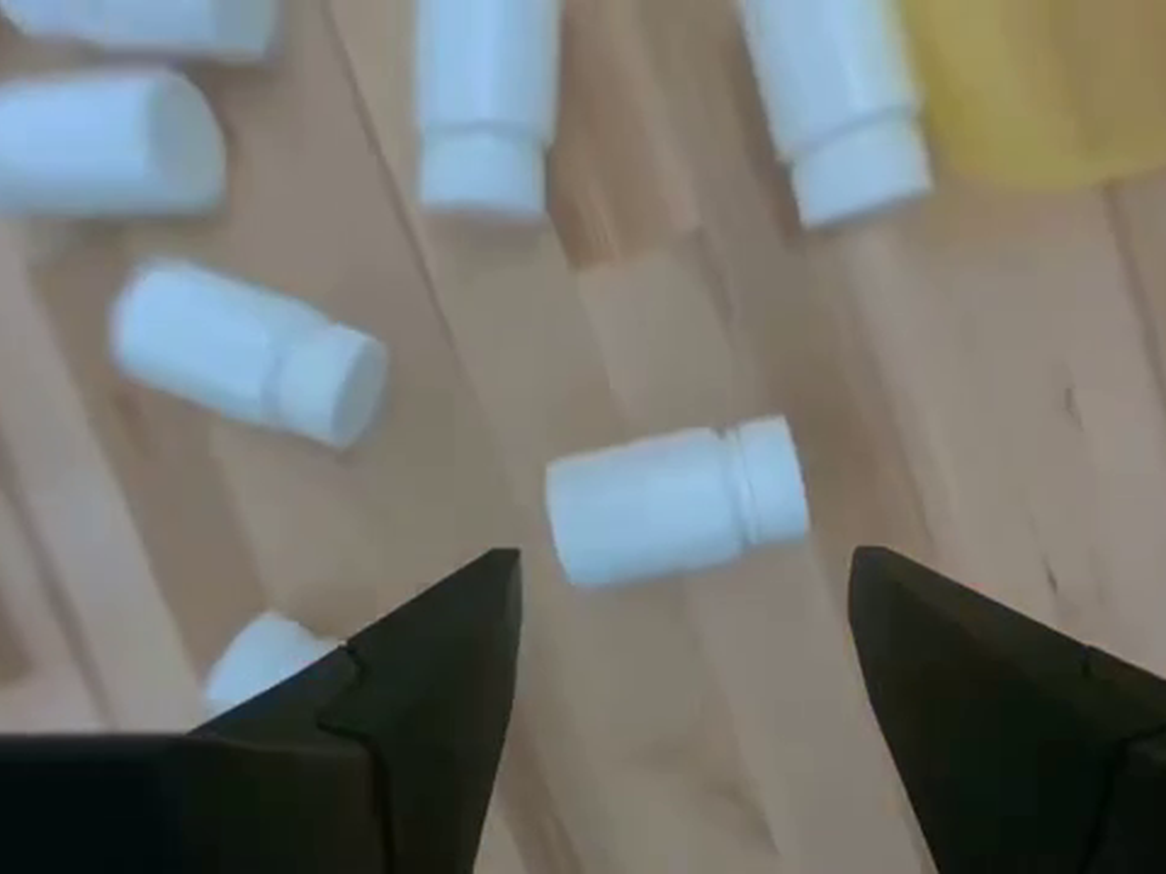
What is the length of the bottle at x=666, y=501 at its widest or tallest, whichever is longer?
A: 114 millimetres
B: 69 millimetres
B
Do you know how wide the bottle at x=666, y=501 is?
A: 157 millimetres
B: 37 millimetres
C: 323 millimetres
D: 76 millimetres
B
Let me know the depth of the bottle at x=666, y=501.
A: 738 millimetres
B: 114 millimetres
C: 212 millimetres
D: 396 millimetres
C
